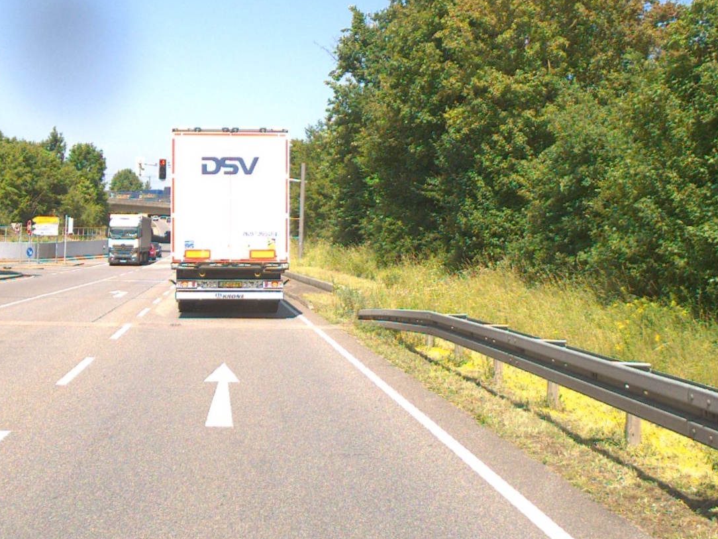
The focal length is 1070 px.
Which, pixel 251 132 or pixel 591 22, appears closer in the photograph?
pixel 251 132

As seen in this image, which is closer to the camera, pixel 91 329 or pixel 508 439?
pixel 508 439

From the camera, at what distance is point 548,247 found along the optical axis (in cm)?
2366

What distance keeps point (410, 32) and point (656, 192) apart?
2346 cm

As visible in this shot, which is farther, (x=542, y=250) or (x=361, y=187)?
(x=361, y=187)

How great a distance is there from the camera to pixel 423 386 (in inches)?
477

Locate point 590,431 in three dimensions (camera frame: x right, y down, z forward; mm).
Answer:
(1860, 1246, 8888)

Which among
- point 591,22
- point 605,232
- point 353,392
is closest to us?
point 353,392

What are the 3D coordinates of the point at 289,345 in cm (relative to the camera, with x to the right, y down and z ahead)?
(-110, 115, 1681)

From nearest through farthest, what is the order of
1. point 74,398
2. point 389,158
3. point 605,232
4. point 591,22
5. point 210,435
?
point 210,435
point 74,398
point 605,232
point 591,22
point 389,158

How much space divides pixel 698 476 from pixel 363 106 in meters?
41.8

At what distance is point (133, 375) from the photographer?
12.7 meters

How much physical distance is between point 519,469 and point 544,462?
0.30m

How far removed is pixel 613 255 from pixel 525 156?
991 centimetres

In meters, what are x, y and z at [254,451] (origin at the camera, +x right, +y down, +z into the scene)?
(-0.79, 1.31, 8.09)

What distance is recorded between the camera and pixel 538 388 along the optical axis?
1189cm

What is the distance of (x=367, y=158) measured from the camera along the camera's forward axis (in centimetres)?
4349

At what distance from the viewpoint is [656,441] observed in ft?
27.1

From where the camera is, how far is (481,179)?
29.4 meters

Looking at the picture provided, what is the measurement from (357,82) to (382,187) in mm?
9384

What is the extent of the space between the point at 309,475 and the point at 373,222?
36068 millimetres

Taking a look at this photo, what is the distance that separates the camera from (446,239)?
35.6 metres

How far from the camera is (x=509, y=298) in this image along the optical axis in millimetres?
20793
